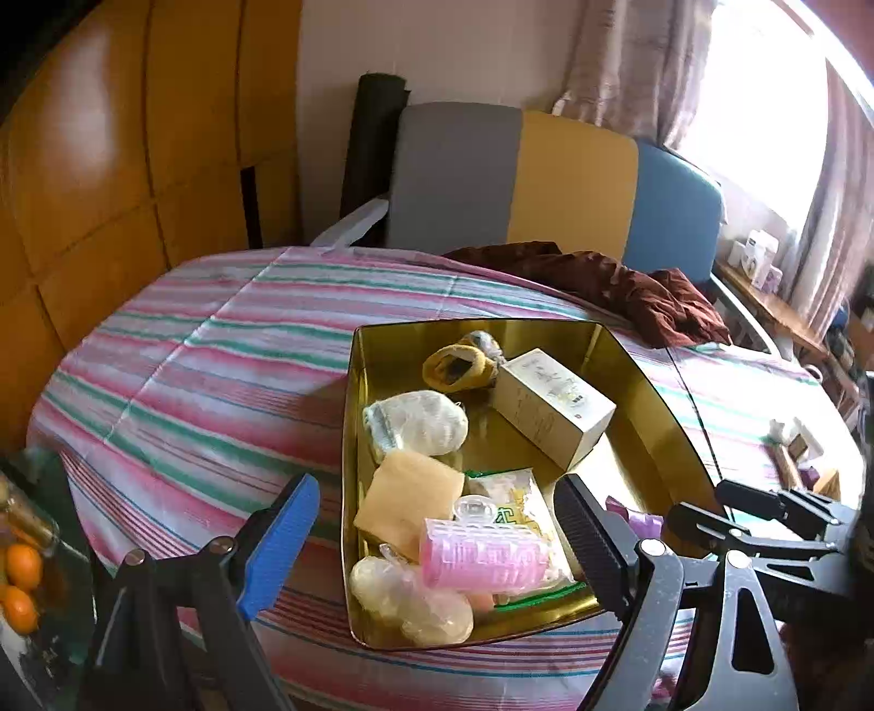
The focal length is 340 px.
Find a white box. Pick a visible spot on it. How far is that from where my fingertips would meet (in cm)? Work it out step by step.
Where the fingertips would meet: pixel (434, 470), depth ≈ 13.1 cm
White box: pixel (544, 398), depth ≈ 25.8 cm
Ahead = object depth - fingertip depth = 25.8 - 13.1 = 12.7 cm
Right of the fingertips ≈ 8.8 cm
Down from the fingertips ≈ -2.2 cm
Straight-line distance = √(ahead² + right² + down²) = √(12.7² + 8.8² + (-2.2)²) = 15.6 cm
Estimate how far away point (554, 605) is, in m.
0.183
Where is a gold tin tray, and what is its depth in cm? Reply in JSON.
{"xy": [644, 460], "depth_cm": 27.4}
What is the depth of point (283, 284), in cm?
48.3
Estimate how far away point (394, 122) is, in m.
0.864
